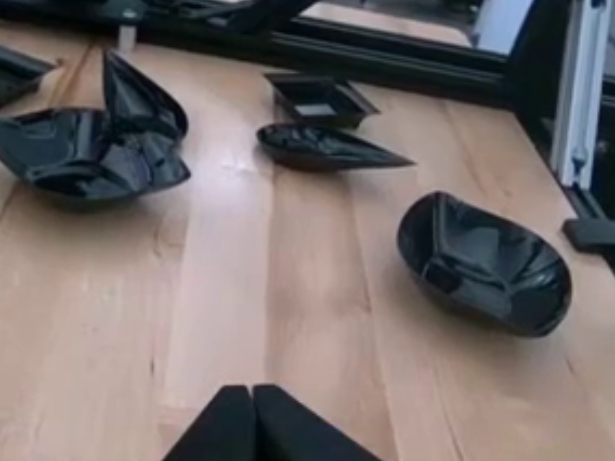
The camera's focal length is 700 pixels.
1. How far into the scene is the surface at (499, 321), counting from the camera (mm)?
338 millimetres
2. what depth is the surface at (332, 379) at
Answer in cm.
29.7 centimetres
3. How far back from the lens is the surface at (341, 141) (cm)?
45.4 centimetres
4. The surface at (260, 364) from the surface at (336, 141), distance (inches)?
7.8 inches
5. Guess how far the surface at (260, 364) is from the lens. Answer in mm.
293 millimetres
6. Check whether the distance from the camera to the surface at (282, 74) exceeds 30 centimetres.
yes
